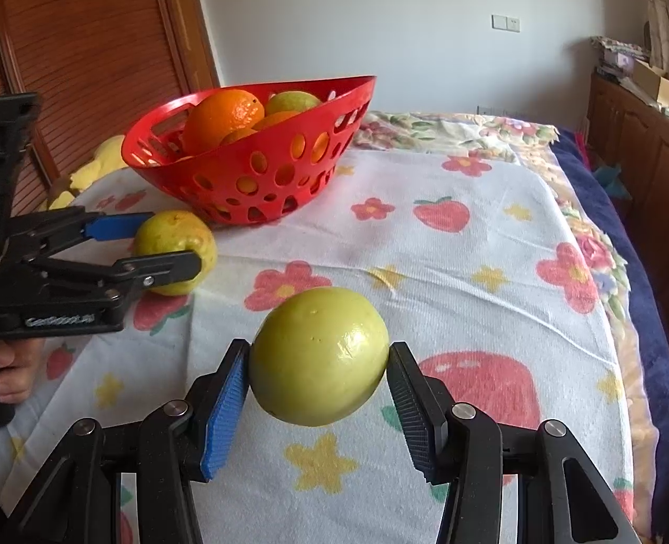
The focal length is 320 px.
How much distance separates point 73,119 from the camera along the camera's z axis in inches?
25.68

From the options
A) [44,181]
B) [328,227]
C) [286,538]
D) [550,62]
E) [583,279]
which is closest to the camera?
[286,538]

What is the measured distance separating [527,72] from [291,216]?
197.0 cm

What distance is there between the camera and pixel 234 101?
10.32 inches

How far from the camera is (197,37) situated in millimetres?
1621

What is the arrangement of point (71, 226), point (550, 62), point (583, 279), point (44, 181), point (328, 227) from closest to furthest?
point (71, 226) < point (583, 279) < point (328, 227) < point (44, 181) < point (550, 62)

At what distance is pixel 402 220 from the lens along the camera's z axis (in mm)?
249

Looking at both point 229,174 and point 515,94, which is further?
point 515,94

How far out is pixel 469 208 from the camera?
0.834 ft

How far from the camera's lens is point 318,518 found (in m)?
0.11

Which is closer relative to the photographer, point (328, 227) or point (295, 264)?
point (295, 264)

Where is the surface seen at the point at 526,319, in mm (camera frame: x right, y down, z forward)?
(116, 29, 169)

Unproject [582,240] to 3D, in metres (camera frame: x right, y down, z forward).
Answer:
(0.553, -0.063, 0.561)

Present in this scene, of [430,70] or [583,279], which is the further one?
[430,70]

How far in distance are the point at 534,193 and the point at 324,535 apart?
0.31 meters

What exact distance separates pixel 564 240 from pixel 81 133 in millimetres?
1141

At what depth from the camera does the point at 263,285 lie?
0.711ft

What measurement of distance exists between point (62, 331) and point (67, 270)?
32 mm

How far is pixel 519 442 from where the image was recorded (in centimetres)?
6.7

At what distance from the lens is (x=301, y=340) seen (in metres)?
0.10

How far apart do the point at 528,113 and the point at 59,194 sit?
2252 millimetres

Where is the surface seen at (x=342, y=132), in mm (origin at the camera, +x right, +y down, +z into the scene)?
(6, -98, 216)

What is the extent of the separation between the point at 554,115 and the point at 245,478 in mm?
2234
